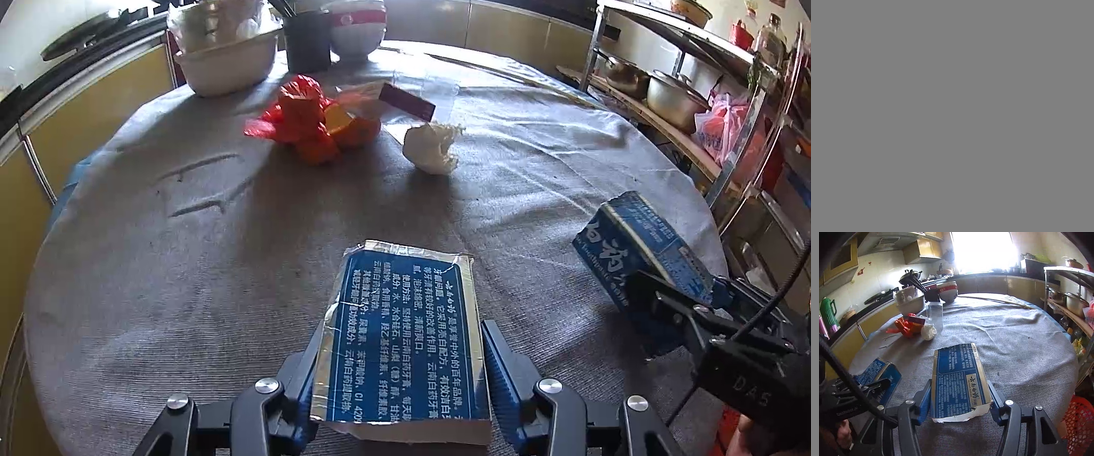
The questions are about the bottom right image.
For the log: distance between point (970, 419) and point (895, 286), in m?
About 1.684 meters apart.
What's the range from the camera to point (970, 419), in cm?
The camera is 10.9 centimeters from point (970, 419).
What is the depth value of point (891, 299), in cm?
The depth is 62.1 centimeters.
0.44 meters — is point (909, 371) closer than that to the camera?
yes
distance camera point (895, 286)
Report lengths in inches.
Approximately 42.8 inches.
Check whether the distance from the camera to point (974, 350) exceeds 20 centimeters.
no
